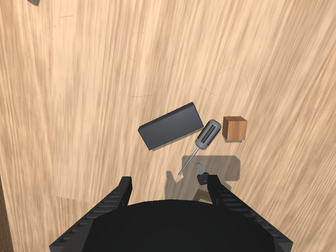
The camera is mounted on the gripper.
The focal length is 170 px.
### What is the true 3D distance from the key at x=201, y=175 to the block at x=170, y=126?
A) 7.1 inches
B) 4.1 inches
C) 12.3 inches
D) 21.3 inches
B) 4.1 inches

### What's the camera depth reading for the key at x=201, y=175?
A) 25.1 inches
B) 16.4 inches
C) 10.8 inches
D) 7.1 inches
C) 10.8 inches

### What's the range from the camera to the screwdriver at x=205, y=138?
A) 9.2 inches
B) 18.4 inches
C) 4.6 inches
A) 9.2 inches

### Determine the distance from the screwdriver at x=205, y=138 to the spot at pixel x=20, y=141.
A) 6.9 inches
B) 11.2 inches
B) 11.2 inches

